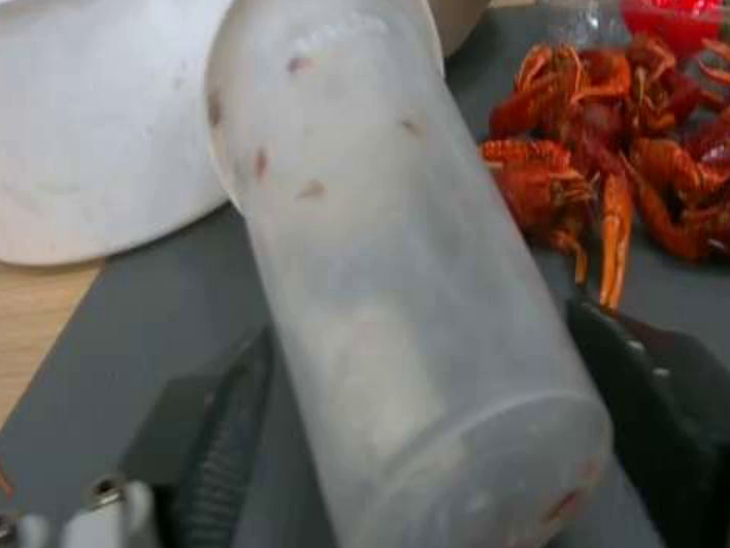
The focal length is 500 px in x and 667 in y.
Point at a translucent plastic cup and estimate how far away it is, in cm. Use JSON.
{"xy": [398, 266], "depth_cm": 10.2}
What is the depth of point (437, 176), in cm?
11.3
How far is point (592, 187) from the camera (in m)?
0.179
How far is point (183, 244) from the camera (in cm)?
22.7
